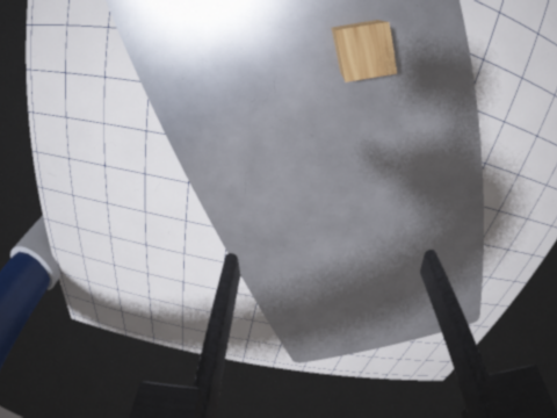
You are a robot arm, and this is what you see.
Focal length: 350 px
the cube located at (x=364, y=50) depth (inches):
10.0
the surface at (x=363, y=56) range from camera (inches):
10.1
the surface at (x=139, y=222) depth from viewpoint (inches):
16.4
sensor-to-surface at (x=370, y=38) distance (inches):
9.8
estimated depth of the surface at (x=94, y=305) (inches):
20.5
